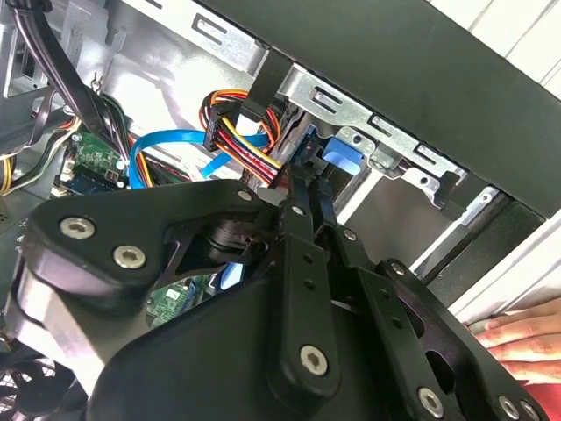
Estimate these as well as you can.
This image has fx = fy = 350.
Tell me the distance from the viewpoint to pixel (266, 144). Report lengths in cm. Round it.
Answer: Pixel (266, 144) sits about 21 centimetres away.
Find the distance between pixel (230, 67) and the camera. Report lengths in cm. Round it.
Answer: Close to 28 centimetres.
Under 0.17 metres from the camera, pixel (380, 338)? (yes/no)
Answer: Yes.
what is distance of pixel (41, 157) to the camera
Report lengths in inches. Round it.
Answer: Approximately 12 inches.
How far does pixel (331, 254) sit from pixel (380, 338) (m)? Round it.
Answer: Approximately 0.05 metres.
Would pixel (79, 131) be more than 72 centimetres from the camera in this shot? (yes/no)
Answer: No.
